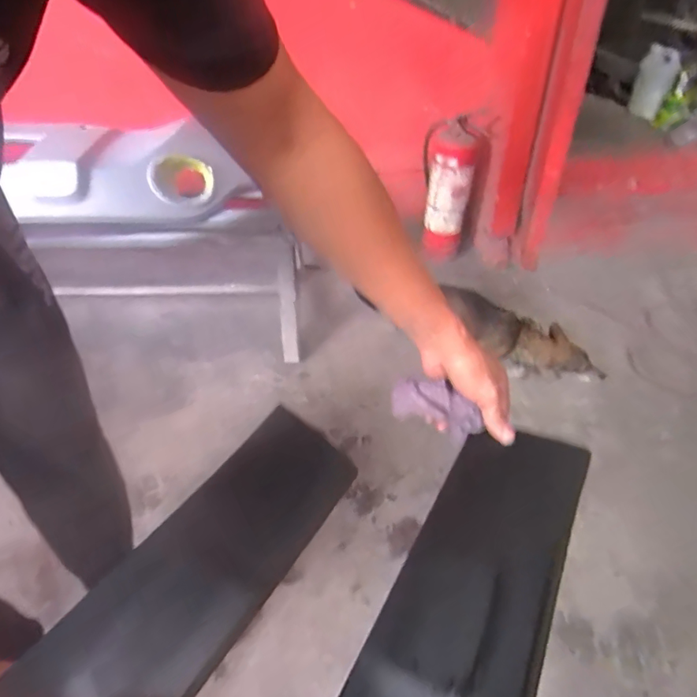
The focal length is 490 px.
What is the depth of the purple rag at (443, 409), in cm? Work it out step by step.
Edge pixels: (391, 393), (484, 426)
Real size ≈ 11.3 cm
Apparent size = √((484 − 391)² + (426 − 393)²) = 99 px
Depth = focal length × real size ÷ apparent size = 490 × 11.3 ÷ 99 = 55.9 cm
